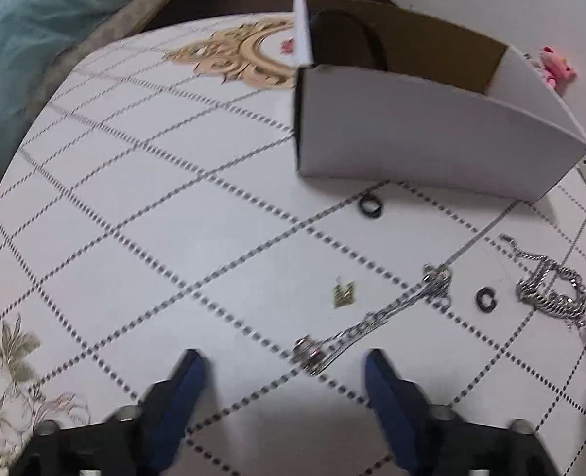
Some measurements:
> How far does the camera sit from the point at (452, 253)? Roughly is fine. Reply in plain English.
That's 6 inches.
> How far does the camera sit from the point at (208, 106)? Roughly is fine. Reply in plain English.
That's 8 inches.
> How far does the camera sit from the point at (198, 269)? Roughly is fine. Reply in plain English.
That's 5 inches.
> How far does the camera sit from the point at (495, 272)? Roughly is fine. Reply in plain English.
That's 6 inches.
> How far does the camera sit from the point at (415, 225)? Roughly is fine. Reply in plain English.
That's 6 inches.
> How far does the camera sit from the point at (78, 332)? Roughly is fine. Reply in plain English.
That's 5 inches.
